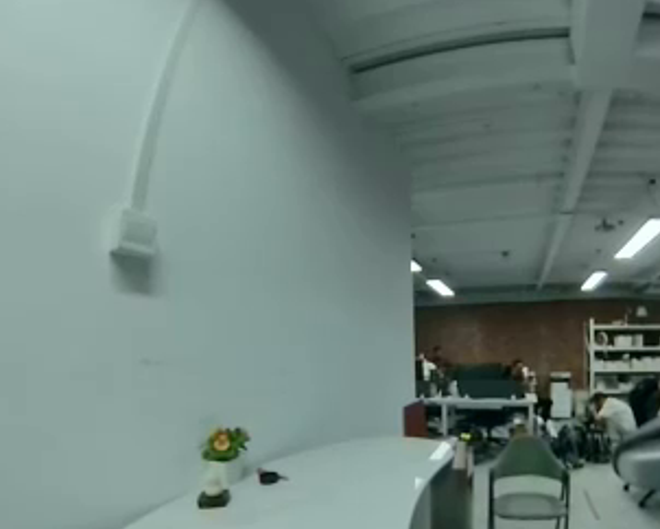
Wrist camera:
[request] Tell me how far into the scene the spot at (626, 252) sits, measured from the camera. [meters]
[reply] 2.504
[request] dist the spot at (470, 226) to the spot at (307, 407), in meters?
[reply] 2.951
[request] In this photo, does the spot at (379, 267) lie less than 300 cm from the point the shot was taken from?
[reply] Yes.
